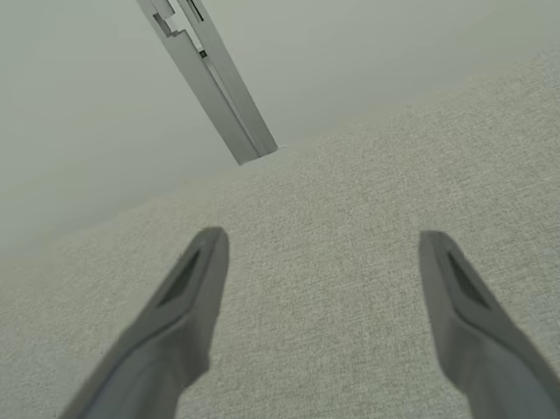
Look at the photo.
Prompt: How far off is pixel (160, 142) from whoever took this picture?
Response: In this image, the depth of pixel (160, 142) is roughly 81.1 cm.

Prompt: Ranking pixel (358, 210) and pixel (500, 345) by distance from the camera, which comes out farther?
Response: In this photo, of pixel (358, 210) and pixel (500, 345), the more distant one is pixel (358, 210).

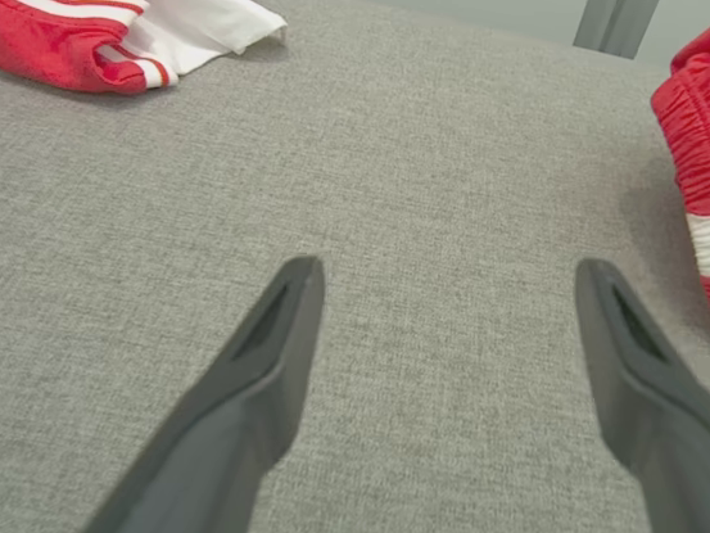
Prompt: How far off is pixel (154, 491) from whoever took this picture?
Response: In this image, the depth of pixel (154, 491) is roughly 6.8 cm.

Prompt: Ranking pixel (456, 185) and pixel (479, 340) by distance from the camera, which comes out farther?
Response: In this photo, of pixel (456, 185) and pixel (479, 340), the more distant one is pixel (456, 185).

